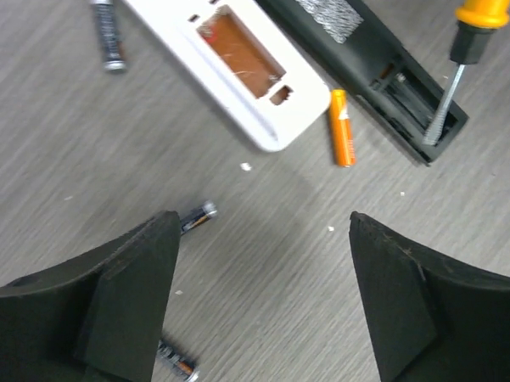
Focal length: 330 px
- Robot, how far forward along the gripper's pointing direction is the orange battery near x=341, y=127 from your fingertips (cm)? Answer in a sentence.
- Ignoring sideways offset, the orange battery near x=341, y=127 is ahead of the fingertips along the gripper's pointing direction by 5.9 cm.
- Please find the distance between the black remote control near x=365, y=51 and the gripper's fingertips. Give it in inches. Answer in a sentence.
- From the fingertips, the distance to the black remote control near x=365, y=51 comes to 4.2 in.
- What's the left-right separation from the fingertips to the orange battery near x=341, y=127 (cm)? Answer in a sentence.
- The horizontal offset in the image from the tool tip to the orange battery near x=341, y=127 is 4.2 cm to the right.
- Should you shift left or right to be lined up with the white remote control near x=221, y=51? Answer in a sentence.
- Horizontally, the white remote control near x=221, y=51 is offset from the gripper to the left.
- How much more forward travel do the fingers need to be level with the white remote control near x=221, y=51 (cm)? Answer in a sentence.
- Moving straight along its axis, the tool tip reaches the level of the white remote control near x=221, y=51 after 7.9 cm.
